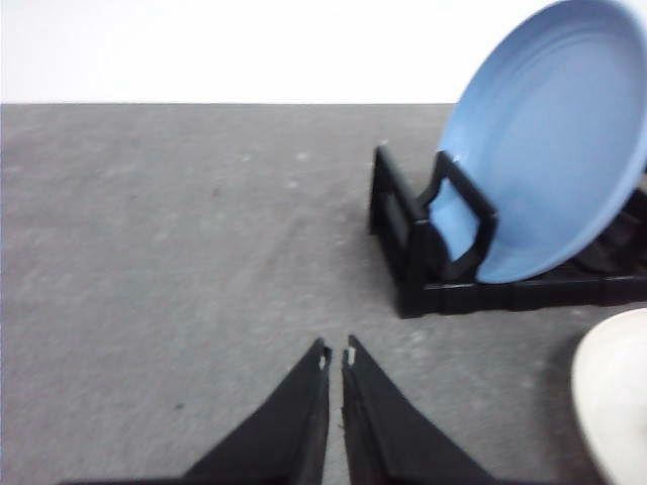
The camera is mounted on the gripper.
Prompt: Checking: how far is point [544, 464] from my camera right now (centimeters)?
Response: About 23.4 cm

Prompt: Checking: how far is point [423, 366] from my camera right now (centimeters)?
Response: About 28.5 cm

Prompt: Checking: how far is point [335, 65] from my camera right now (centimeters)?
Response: About 68.4 cm

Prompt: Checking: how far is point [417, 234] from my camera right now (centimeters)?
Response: About 28.3 cm

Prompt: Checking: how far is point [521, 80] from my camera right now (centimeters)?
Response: About 36.3 cm

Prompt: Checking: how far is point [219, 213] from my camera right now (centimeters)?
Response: About 42.3 cm

